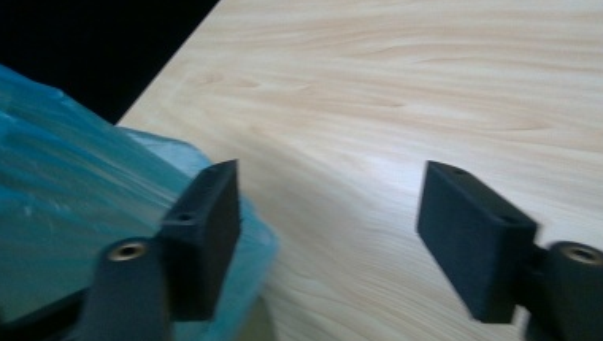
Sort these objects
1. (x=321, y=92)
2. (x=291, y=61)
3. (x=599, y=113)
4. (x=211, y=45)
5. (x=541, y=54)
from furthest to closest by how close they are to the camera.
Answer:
(x=211, y=45), (x=291, y=61), (x=321, y=92), (x=541, y=54), (x=599, y=113)

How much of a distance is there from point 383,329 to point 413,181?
98 mm

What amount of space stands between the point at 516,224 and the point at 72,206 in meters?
0.164

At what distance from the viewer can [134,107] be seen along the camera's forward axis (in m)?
0.521

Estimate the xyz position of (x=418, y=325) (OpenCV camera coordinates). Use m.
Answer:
(0.065, 0.087, 0.192)

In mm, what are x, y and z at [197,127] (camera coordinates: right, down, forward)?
(-123, -50, 405)

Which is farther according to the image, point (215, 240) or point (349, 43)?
point (349, 43)

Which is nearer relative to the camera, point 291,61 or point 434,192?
point 434,192

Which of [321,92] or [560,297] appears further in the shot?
[321,92]

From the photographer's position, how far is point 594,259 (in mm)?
68

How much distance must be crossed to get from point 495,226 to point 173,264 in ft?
0.220

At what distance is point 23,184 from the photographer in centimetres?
13.6

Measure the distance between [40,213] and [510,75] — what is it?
0.293m

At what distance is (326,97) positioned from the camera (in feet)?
1.077

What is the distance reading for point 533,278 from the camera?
0.218 feet

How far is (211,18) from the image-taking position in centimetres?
56.1

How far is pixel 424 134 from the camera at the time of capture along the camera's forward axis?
0.257 metres

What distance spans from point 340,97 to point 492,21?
13.7cm

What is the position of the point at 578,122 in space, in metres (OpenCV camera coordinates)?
(0.168, -0.029, 0.211)

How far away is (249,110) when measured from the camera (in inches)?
14.77

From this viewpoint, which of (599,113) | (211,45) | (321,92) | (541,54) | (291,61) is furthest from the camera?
(211,45)

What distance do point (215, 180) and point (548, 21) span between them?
0.947 feet

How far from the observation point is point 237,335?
0.792ft
